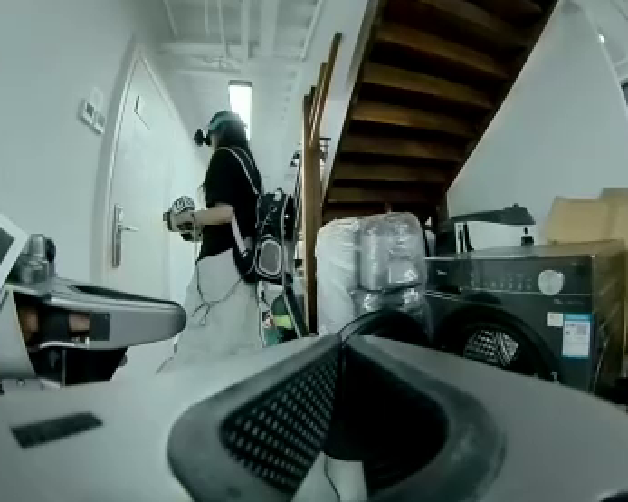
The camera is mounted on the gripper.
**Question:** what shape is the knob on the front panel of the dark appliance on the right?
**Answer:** It's round.

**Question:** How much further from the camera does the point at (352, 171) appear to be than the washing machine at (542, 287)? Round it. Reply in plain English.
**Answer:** The distance from the camera to the point at (352, 171) exceeds that to the washing machine at (542, 287) by 5 feet.

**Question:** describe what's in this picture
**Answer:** A person in a cap and black top with a backpack stands near a white door, with wooden stairs, a plastic-wrapped bundle and a dark washing machine to the right, and parts of the gripper in the foreground.

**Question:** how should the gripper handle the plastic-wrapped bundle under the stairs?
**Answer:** Grip it gently and lift slowly so the plastic wrap doesn't tear.

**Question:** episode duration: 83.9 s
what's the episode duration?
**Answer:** The episode duration is 83.9 s.

